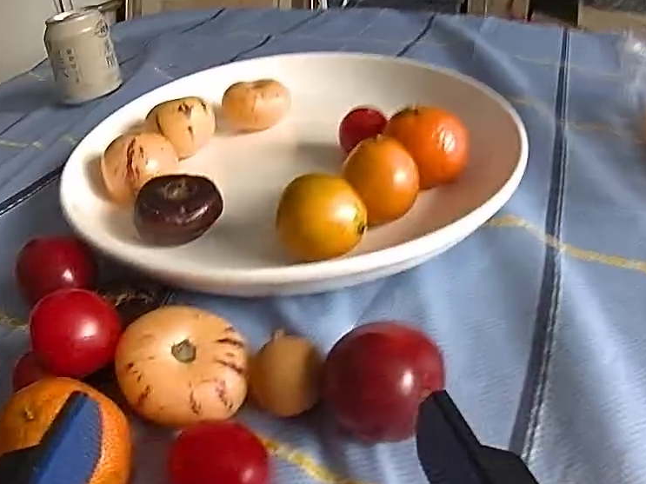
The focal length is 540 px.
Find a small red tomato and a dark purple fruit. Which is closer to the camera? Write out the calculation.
Small red tomato: at (219, 462), depth ≈ 14.5 cm
Dark purple fruit: at (176, 208), depth ≈ 25.0 cm
Comparison: 14.5 < 25.0
Closer: small red tomato
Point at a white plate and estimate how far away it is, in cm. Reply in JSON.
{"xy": [306, 133], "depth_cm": 33.9}
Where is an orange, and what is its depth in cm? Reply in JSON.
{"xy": [431, 133], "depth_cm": 24.6}
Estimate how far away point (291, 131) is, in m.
0.344
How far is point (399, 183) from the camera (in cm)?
22.7
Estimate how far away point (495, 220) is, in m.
0.249
